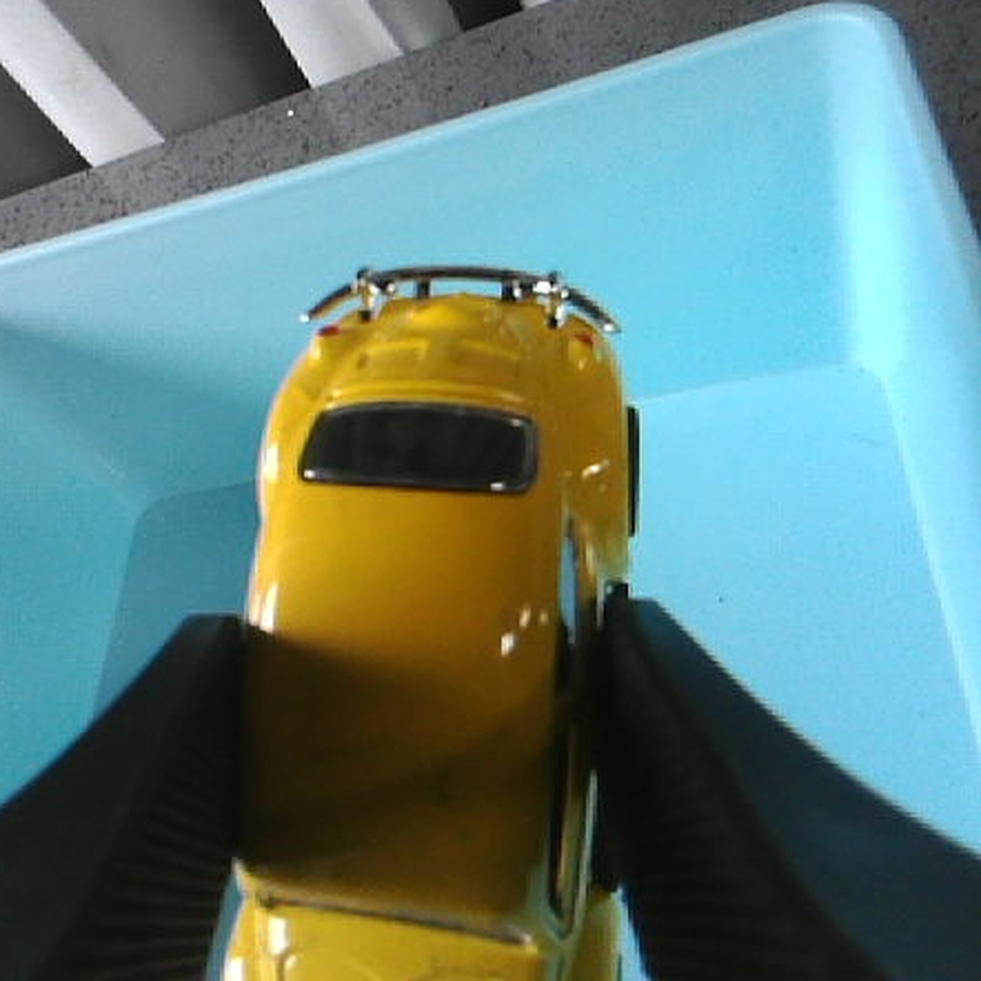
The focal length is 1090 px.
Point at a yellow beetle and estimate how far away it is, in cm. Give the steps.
Position in the image: (445, 493)
Edges: (250, 620), (596, 632)
Apparent size = √((596 − 250)² + (632 − 620)²) = 346 px
Actual size ≈ 3.4 cm
Depth = focal length × actual size ÷ apparent size = 1090 × 3.4 ÷ 346 = 10.7 cm
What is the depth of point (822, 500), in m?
0.28
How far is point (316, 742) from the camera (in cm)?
10.2
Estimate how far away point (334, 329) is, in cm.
12.2
